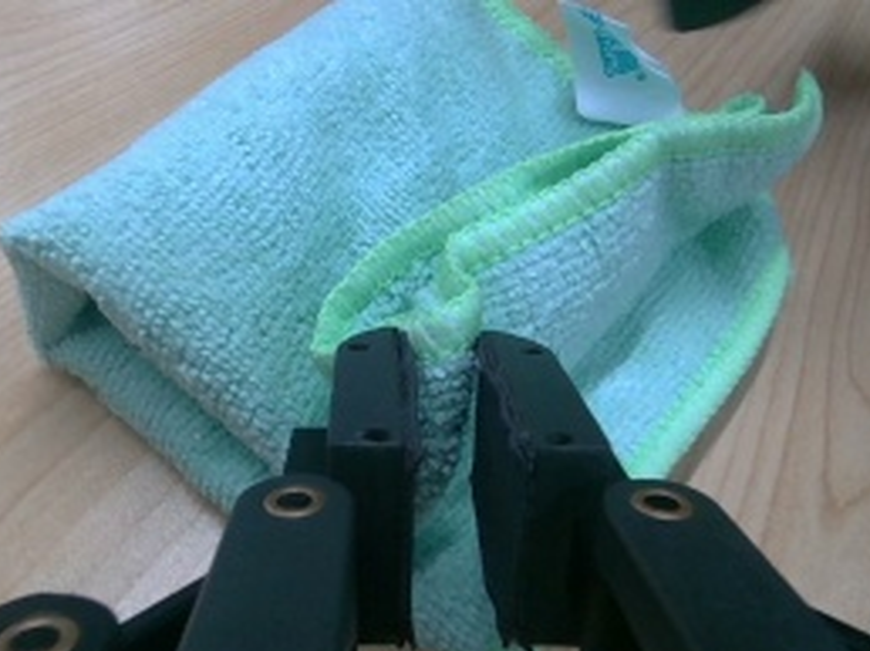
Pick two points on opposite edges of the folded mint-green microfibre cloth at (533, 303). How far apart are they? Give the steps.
Physical size ≈ 11.1 cm
Endpoints: (220, 77), (704, 427)
Size in the image = √((704 − 220)² + (427 − 77)²) = 597 px
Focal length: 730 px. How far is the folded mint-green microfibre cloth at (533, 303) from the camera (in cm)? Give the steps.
Depth = focal length × physical size ÷ size in the image = 730 × 11.1 ÷ 597 = 13.6 cm
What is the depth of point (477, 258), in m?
0.109
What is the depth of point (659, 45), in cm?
21.7
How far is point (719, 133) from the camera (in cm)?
13.1
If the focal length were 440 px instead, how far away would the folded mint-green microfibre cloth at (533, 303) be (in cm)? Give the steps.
Depth = focal length × physical size ÷ size in the image = 440 × 11.1 ÷ 597 = 8.2 cm
